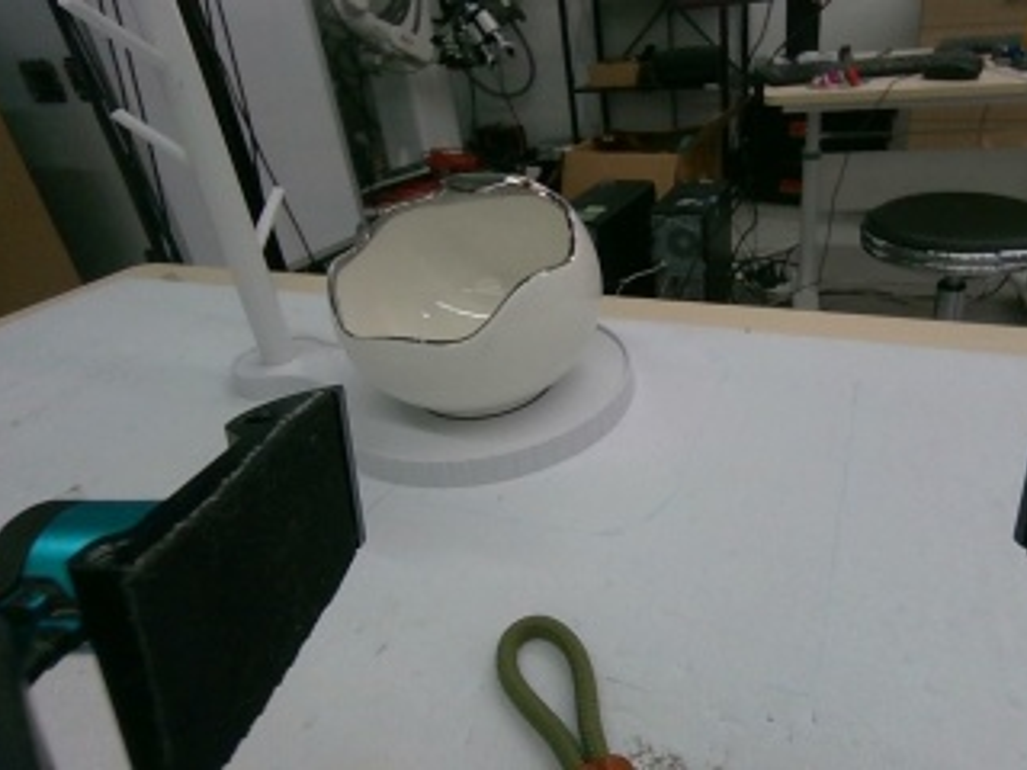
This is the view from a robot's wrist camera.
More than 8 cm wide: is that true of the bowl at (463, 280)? Yes
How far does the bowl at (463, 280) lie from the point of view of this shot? About 40 cm
